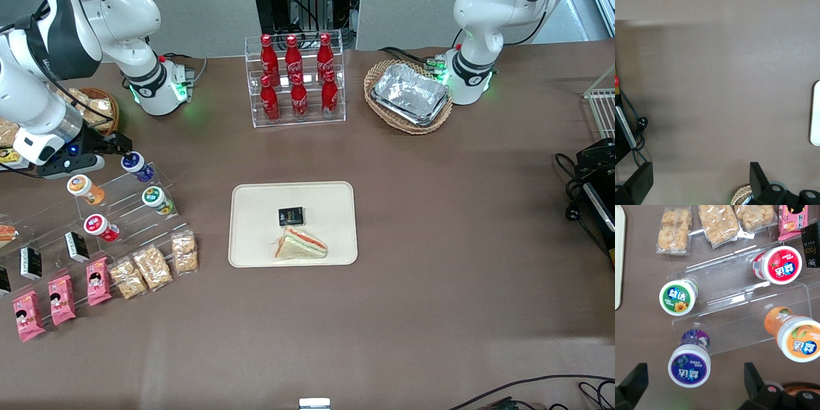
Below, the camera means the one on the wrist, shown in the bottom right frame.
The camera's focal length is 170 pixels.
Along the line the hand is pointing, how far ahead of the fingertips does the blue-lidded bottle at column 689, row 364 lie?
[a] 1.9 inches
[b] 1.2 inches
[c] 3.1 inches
a
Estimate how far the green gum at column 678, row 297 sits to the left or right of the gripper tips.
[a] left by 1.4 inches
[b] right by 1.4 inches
a
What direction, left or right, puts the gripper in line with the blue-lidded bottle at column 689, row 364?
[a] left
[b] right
a
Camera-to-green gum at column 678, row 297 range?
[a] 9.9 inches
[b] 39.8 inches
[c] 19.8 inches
a
